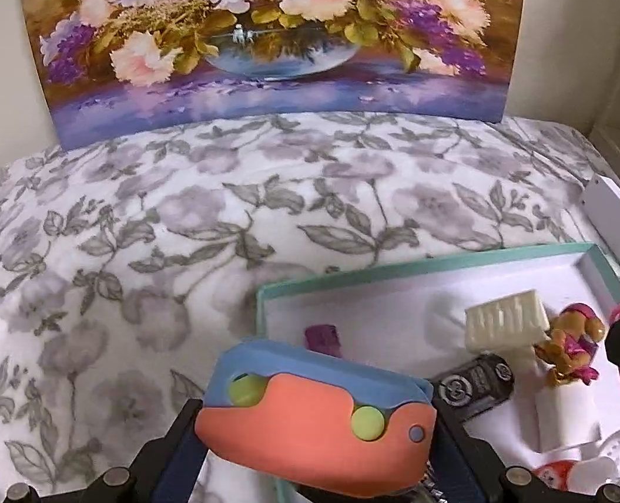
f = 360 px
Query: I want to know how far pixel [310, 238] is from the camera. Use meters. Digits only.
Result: 0.281
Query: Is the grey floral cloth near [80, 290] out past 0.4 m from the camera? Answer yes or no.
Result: No
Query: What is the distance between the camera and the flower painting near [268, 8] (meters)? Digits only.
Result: 0.324
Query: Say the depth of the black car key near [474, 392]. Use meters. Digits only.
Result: 0.173
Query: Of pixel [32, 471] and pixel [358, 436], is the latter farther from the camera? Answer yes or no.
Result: No
